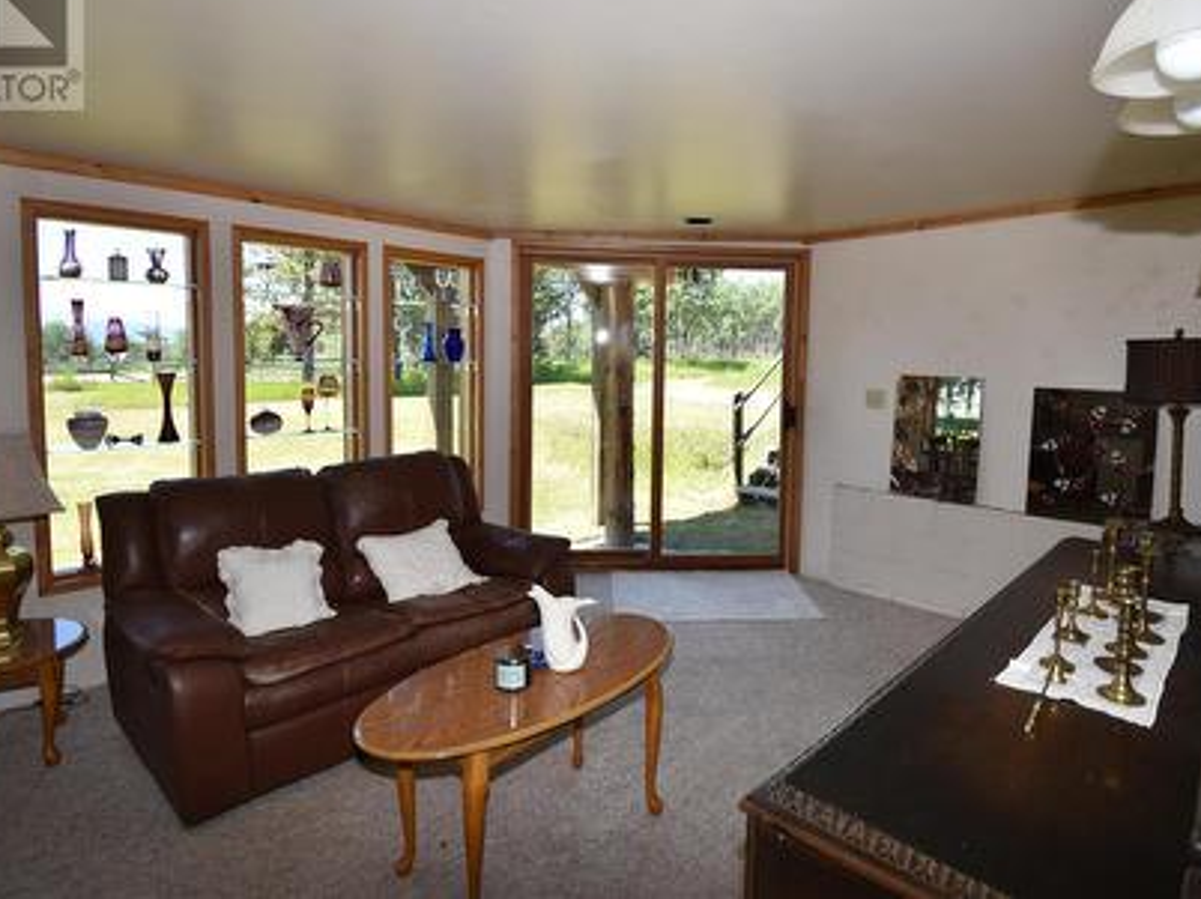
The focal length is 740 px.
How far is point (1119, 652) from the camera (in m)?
1.539
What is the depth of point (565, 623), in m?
2.461
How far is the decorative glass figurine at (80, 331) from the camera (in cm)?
344.6
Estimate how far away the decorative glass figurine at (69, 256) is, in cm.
336.5
